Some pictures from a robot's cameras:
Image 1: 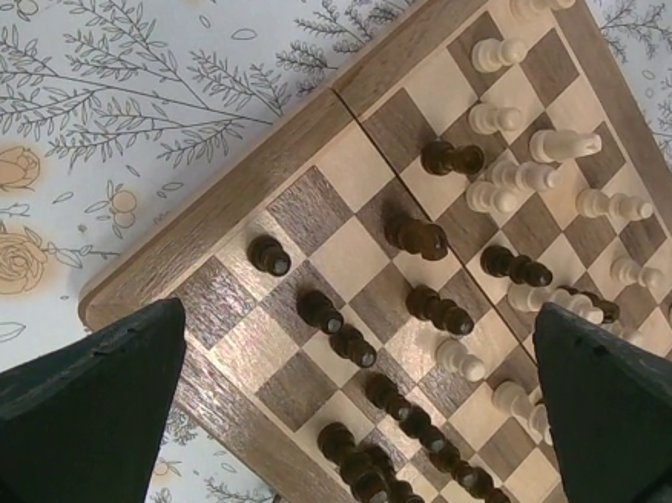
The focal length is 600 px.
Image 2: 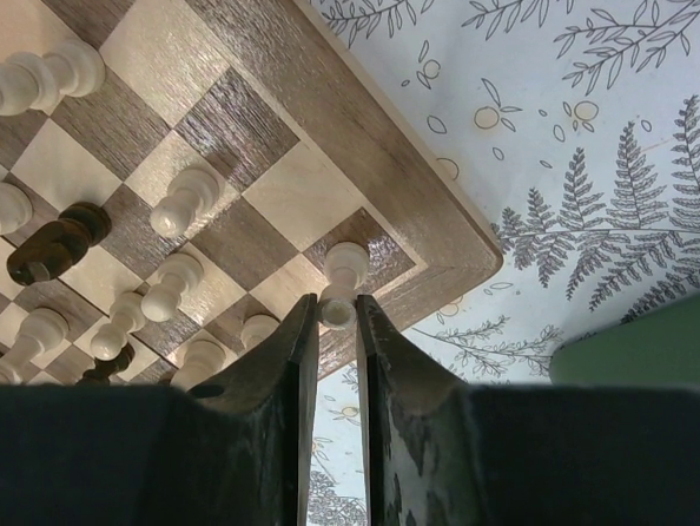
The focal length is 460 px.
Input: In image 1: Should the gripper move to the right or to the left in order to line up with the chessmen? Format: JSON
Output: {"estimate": "right"}
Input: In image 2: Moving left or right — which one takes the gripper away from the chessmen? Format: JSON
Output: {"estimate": "right"}
